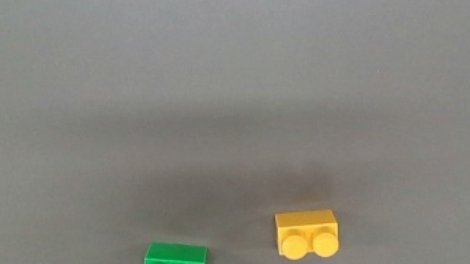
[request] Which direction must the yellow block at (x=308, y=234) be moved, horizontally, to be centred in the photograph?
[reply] left
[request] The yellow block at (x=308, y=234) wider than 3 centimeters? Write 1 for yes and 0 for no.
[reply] 1
